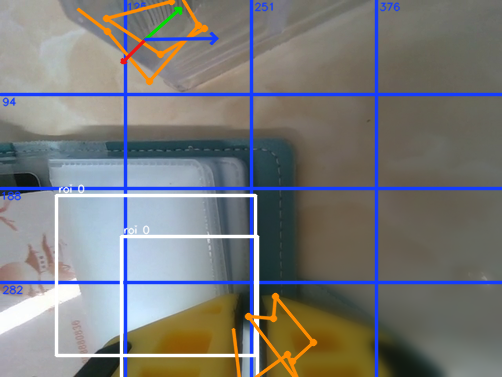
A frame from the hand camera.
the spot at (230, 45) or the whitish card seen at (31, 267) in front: spot at (230, 45)
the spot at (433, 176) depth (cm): 7.0
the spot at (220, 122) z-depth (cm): 8.4
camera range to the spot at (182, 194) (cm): 8.5
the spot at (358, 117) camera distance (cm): 7.2
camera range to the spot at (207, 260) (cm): 8.9
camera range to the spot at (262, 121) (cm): 8.0
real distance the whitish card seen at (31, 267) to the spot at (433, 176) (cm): 12.4
